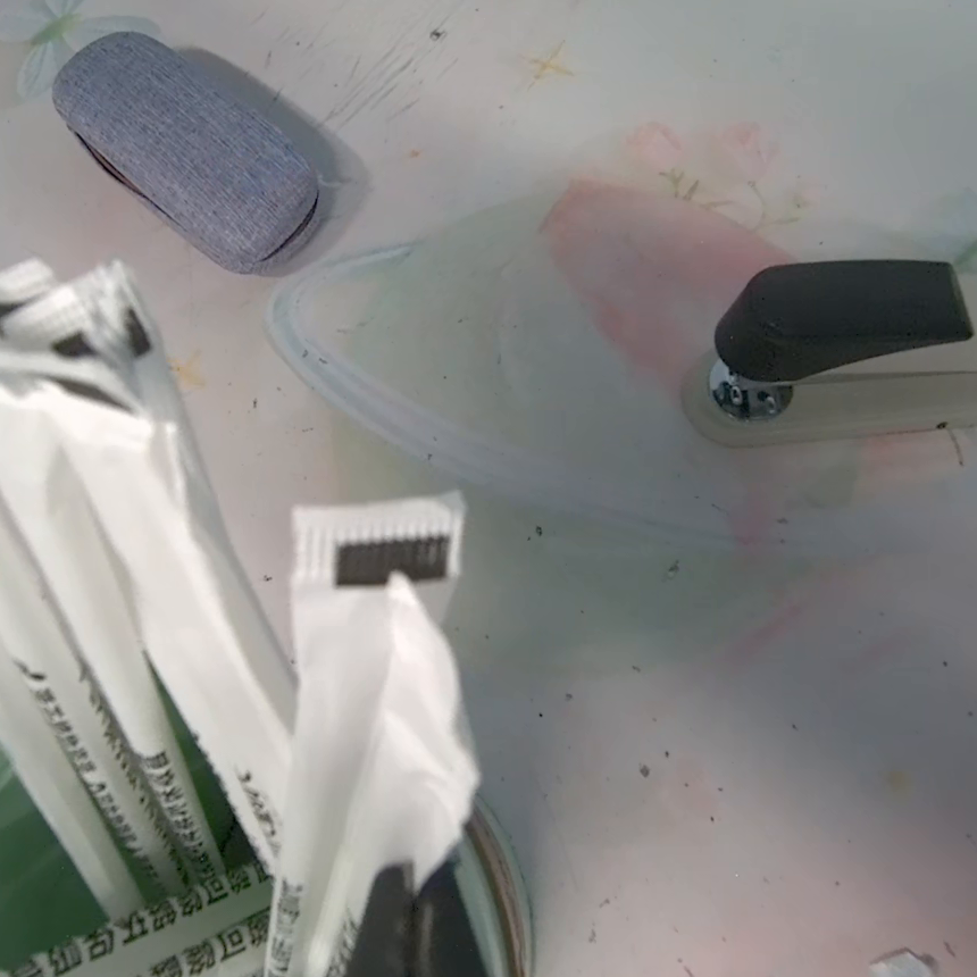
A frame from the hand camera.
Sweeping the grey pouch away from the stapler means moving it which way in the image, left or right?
left
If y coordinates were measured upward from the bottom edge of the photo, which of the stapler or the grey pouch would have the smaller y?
the stapler
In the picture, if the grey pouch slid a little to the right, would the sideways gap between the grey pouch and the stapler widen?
no
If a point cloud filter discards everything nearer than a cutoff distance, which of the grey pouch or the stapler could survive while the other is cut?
the grey pouch
